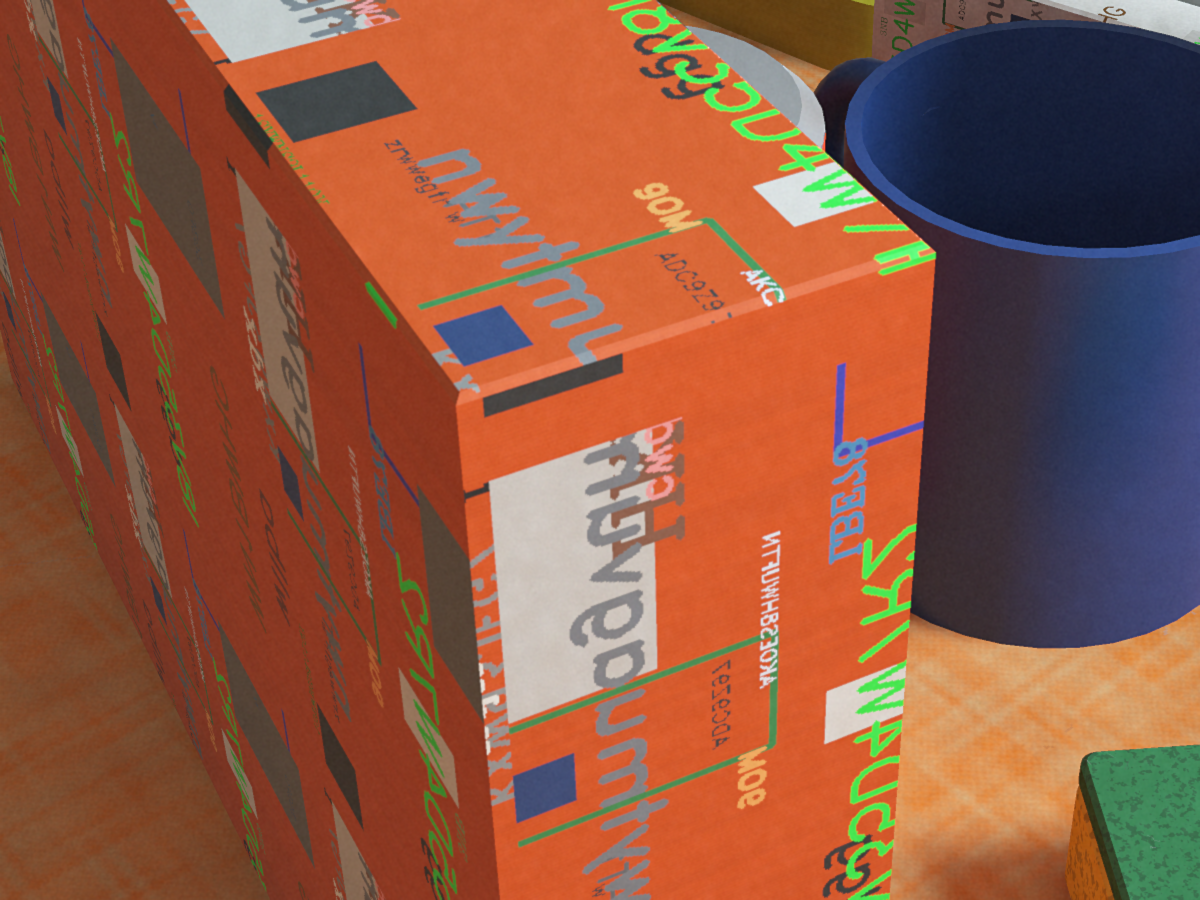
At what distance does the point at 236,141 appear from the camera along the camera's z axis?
0.26 meters

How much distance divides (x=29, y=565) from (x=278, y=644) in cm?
17.7

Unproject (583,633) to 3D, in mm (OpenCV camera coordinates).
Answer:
(-2, 19, 238)

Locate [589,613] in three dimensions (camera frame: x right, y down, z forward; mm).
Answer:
(-1, 17, 237)

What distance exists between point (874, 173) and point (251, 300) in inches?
7.04

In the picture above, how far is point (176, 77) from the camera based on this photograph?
27.9 centimetres

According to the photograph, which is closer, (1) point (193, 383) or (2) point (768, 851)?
(2) point (768, 851)

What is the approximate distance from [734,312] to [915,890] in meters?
0.22

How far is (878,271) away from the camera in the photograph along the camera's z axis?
22.8 centimetres

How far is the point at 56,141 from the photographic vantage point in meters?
0.38

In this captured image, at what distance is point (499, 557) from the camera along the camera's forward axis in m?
0.23

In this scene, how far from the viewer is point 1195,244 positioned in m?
0.41

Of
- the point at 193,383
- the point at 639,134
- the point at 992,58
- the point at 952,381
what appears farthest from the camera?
the point at 992,58

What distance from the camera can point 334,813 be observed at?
33.3cm

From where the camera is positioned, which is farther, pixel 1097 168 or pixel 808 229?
pixel 1097 168

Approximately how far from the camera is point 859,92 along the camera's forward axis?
451mm

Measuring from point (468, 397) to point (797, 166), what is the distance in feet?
0.16
